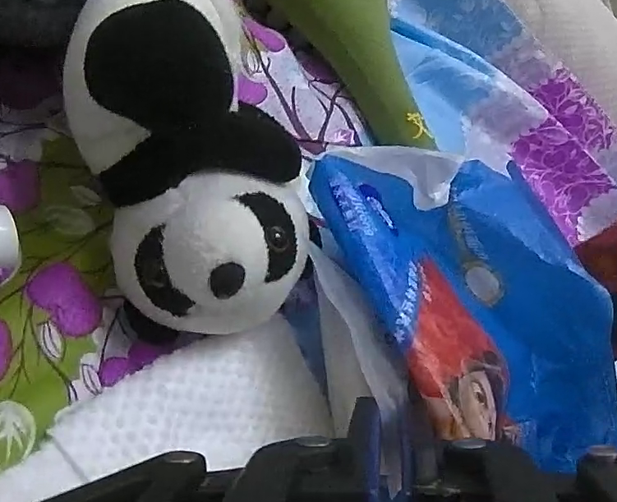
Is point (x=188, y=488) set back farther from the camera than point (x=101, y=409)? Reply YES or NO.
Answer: NO
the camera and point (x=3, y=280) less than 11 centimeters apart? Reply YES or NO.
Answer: NO
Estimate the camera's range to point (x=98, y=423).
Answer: roughly 15.0 centimeters
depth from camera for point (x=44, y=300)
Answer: roughly 16.5 centimeters
